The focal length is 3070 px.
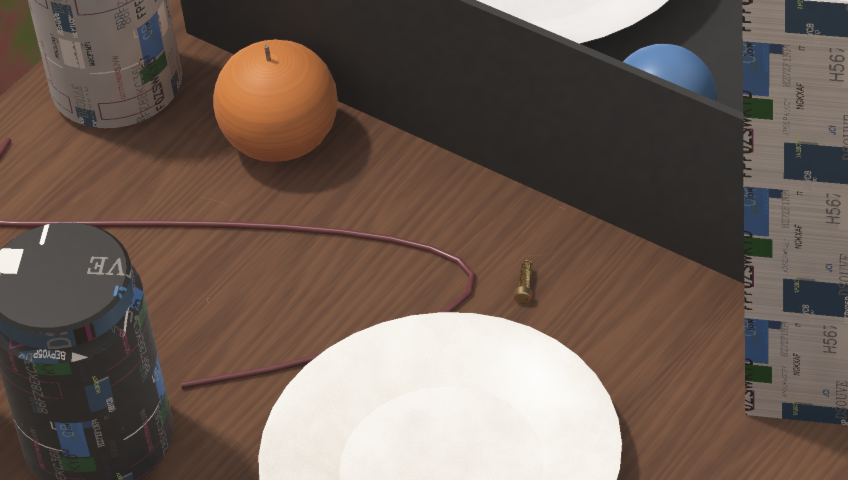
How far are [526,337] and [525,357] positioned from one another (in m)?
0.01

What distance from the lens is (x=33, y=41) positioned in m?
2.29

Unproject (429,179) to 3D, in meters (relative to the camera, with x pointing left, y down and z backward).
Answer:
(-0.003, -0.032, -1.643)

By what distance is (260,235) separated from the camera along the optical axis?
1625mm

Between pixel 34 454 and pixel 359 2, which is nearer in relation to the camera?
pixel 34 454

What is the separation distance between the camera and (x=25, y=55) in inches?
89.95

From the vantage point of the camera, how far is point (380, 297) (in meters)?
1.59

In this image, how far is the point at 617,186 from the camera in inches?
62.39

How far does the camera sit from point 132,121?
167.9cm

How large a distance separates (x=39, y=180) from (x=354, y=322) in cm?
20.7

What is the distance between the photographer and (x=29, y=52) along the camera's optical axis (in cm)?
228.7

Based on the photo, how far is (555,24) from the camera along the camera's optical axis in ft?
5.58

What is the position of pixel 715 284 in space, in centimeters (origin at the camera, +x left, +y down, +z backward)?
(-14.9, 2.3, -157.6)

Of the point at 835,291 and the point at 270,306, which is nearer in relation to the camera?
the point at 835,291

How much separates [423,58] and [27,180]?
0.23 meters

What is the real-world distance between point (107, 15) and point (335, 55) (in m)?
0.13

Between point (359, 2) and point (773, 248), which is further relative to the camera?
point (359, 2)

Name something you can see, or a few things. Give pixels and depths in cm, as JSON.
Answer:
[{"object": "jar", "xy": [80, 356], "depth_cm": 143.5}]
